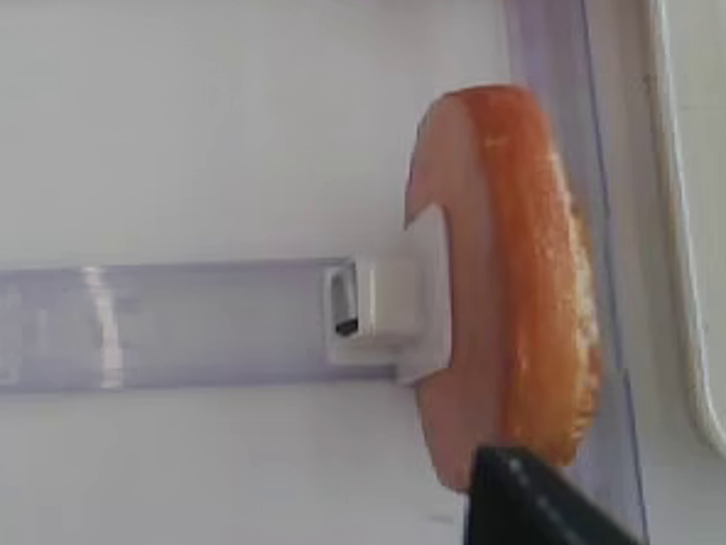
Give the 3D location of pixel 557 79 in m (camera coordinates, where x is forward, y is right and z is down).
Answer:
(0.348, 0.055, -0.055)

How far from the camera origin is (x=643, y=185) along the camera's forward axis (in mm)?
345

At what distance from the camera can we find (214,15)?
0.34 meters

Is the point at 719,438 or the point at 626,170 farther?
the point at 626,170

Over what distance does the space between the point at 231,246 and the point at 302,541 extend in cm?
7.9

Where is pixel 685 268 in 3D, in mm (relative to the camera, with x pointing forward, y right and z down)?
(329, 84, -1)

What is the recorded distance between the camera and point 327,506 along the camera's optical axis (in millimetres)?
317

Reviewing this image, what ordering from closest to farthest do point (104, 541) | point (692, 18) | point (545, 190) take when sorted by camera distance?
point (545, 190)
point (104, 541)
point (692, 18)

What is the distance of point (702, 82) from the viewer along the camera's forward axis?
0.36 metres

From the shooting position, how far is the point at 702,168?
35.2 cm

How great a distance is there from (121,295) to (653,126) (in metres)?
0.15

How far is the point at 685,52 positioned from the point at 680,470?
0.12 meters

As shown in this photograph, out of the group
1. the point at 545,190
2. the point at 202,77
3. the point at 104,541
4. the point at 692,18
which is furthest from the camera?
the point at 692,18

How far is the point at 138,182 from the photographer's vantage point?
12.72 inches

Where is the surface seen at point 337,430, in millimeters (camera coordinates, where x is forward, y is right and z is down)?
(320, -7, 42)

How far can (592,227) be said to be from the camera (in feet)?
1.12

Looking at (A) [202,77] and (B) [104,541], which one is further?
(A) [202,77]

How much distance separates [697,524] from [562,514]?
9.69 inches

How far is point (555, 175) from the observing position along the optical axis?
0.24 m

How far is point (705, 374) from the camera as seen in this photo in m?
0.32

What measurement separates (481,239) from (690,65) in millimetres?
139

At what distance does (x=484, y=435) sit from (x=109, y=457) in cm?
10.8

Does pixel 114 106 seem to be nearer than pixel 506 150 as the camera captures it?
No
